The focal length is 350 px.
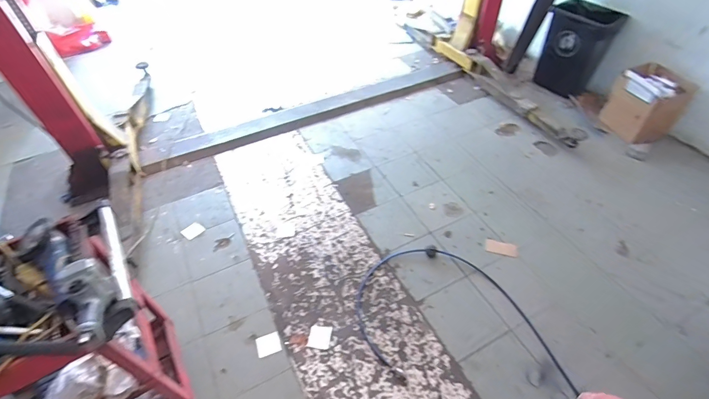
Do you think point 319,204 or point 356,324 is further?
point 319,204

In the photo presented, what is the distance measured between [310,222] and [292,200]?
0.682 ft

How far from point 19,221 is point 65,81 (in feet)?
2.857

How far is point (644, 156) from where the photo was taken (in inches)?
89.32

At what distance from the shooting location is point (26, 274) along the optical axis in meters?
0.861

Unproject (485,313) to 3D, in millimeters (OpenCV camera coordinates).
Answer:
(597, 518, 1604)

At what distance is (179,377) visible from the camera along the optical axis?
129.4cm

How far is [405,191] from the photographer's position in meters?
2.131

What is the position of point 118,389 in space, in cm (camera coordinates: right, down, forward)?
(-61.9, 49.6, 92.2)

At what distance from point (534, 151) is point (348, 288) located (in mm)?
1578

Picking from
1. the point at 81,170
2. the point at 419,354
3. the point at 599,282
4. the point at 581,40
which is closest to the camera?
the point at 419,354

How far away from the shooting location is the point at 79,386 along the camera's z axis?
88.8cm

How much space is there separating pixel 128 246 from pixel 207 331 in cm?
61.4

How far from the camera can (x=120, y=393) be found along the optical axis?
3.069 feet

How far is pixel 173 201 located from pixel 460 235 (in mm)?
1687

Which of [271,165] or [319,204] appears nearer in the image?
[319,204]

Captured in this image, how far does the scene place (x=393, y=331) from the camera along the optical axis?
155.0cm

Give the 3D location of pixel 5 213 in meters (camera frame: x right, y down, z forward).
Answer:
(-2.024, 0.083, 2.041)

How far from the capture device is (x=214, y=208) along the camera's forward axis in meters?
2.026

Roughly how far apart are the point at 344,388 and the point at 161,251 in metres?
1.134

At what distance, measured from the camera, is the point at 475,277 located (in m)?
1.727

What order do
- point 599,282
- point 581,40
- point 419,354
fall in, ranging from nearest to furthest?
point 419,354, point 599,282, point 581,40

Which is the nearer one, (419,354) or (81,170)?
(419,354)
